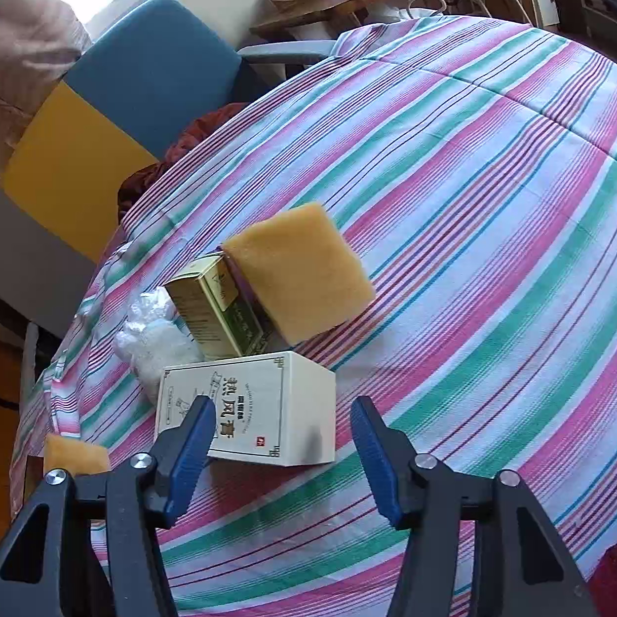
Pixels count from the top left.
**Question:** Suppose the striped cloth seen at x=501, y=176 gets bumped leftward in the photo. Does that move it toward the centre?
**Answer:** Yes

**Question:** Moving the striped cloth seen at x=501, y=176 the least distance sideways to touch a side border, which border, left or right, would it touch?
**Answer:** Right

